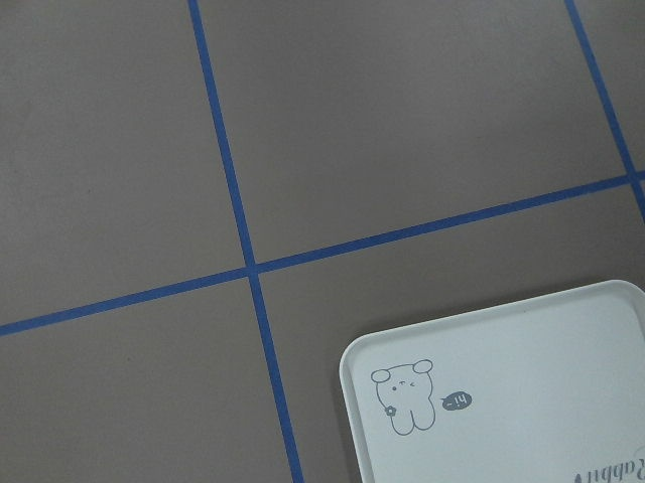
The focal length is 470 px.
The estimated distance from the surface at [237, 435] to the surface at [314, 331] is 12.1 centimetres.
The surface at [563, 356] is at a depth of 44.8 centimetres.
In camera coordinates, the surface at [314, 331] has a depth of 45.6 centimetres.
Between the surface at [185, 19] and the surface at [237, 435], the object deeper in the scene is the surface at [185, 19].
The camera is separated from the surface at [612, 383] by 44.3 centimetres.
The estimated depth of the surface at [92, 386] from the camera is 44.9 centimetres.
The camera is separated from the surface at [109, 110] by 49.2 centimetres.
